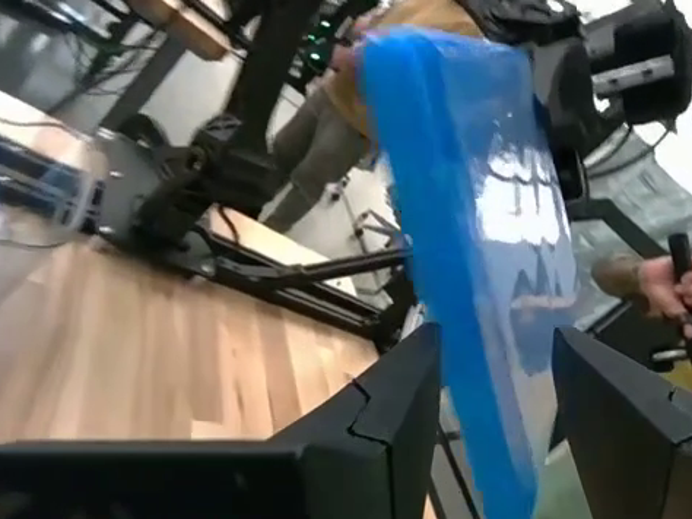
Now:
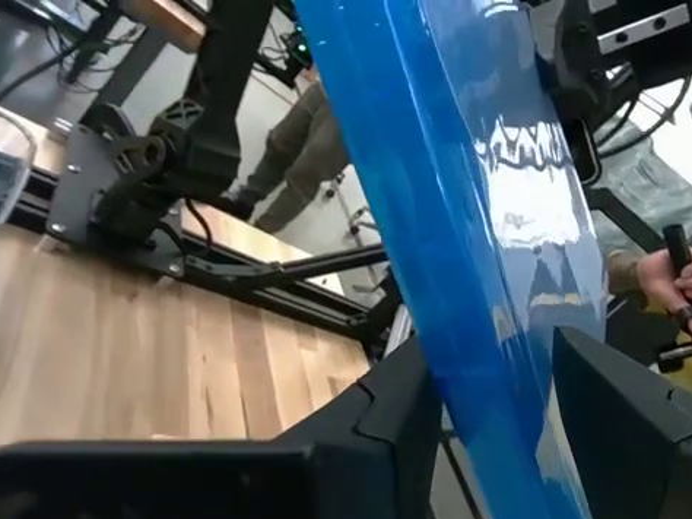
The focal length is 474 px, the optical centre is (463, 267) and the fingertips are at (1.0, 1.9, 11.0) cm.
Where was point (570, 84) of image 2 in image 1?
[563, 121]
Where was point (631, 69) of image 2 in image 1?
[621, 106]
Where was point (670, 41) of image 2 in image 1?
[655, 89]
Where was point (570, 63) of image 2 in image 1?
[564, 103]
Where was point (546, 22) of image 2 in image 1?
[545, 71]
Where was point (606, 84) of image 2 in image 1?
[597, 118]
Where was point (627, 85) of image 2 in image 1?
[615, 119]
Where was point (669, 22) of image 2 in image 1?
[656, 73]
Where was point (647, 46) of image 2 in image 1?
[634, 92]
